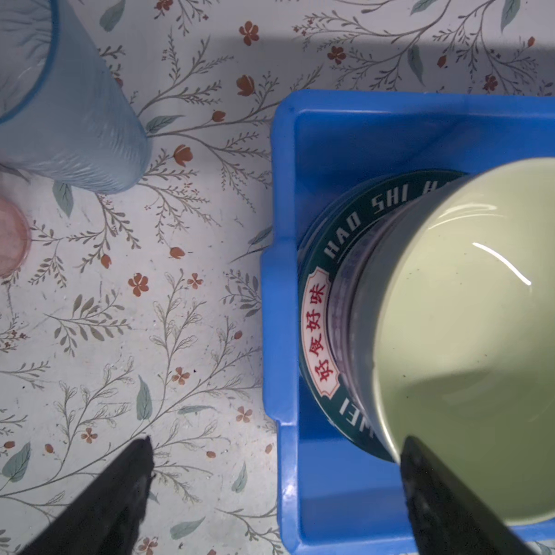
Q: How far in the gripper's pointing direction does the lettered plate at <324, 268> lie beyond the fingertips? (in millimeters)
A: 140
Q: Does reaching the lettered plate at <324, 268> mean moving the hand left or right?
A: right
